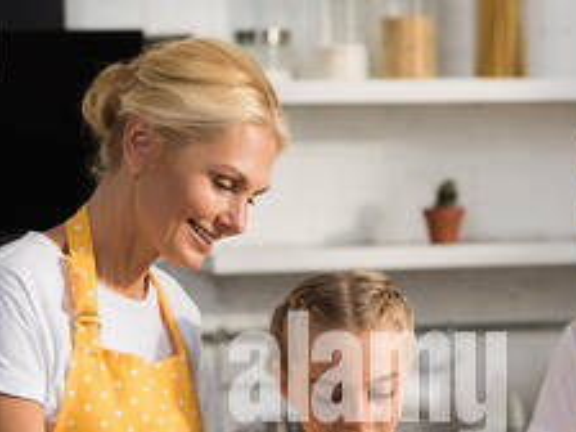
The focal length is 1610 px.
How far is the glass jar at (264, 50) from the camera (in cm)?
383.8
